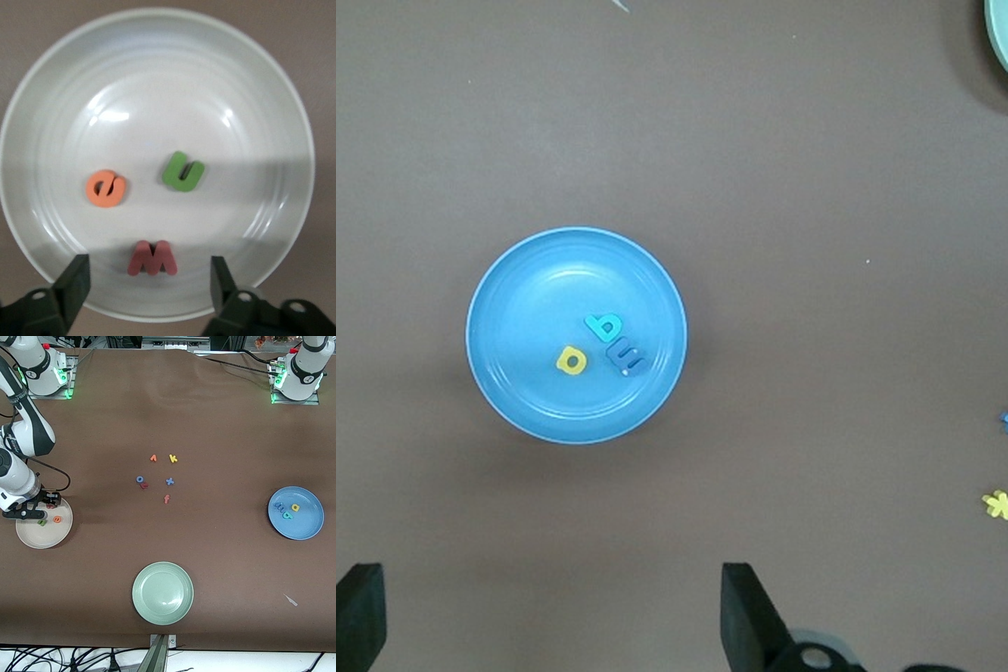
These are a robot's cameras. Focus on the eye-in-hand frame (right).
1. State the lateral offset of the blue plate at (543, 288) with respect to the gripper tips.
3.4 cm to the left
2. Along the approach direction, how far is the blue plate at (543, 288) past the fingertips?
36.7 cm
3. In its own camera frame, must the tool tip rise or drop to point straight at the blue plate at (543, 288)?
up
